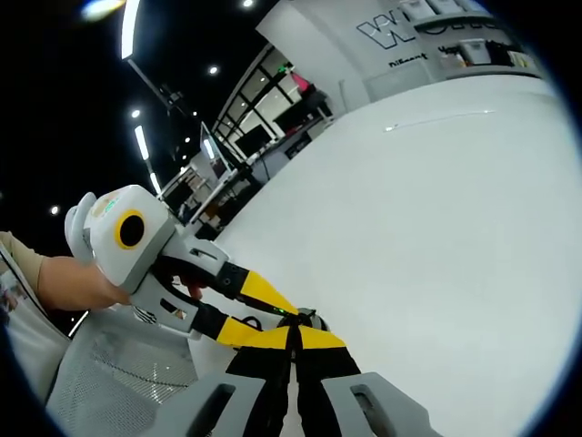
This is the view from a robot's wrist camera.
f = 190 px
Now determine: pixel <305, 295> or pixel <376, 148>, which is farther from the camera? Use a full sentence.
Seen from the camera, of pixel <305, 295> and pixel <376, 148> the further one is pixel <376, 148>.
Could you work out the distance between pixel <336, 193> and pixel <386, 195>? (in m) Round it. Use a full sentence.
In the real scene, pixel <336, 193> and pixel <386, 195> are separated by 0.10 m, point to point.
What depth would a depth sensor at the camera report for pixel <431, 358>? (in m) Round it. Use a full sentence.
The distance from the camera to pixel <431, 358> is 0.07 m.
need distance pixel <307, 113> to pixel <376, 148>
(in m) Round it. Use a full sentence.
The distance from pixel <307, 113> to pixel <376, 148> is 2.65 m.
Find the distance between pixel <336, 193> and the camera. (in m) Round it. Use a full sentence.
The depth of pixel <336, 193> is 0.30 m.
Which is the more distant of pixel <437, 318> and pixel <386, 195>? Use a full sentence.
Comparing pixel <386, 195> and pixel <437, 318>, the more distant object is pixel <386, 195>.
